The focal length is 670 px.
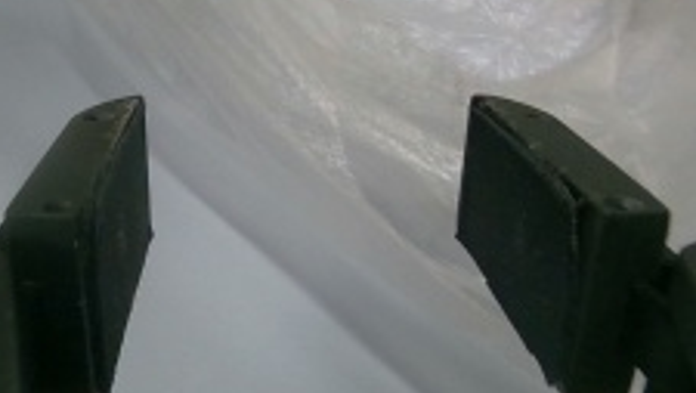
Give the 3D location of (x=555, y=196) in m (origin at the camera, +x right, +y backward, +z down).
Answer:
(0.023, -0.079, 0.000)

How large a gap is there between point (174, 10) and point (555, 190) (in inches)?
6.51

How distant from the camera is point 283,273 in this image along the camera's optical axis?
171mm

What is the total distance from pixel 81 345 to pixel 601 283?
2.18 inches

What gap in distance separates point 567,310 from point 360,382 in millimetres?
88

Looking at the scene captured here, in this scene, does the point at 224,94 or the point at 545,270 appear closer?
the point at 545,270

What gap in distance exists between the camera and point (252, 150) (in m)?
0.186

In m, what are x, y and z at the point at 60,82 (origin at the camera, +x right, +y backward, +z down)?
(-0.093, -0.206, -0.037)

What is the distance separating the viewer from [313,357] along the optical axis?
6.37 inches

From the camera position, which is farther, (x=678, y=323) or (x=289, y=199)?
(x=289, y=199)

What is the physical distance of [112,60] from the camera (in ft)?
0.677

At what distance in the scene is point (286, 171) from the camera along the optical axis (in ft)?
0.597

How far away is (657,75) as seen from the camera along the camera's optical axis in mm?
176

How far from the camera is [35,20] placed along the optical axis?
21.9cm

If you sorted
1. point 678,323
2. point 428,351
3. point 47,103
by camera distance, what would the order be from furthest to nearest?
point 47,103 > point 428,351 > point 678,323

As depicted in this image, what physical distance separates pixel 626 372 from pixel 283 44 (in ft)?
0.473

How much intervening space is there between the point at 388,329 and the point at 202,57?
99 millimetres

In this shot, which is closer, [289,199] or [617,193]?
[617,193]

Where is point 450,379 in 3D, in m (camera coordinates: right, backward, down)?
(0.022, -0.156, 0.039)

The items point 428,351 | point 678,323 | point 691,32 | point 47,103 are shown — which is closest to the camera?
point 678,323

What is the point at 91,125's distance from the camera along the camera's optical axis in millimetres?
89

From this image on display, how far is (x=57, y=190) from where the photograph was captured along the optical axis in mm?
72

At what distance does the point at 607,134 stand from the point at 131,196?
12.5cm
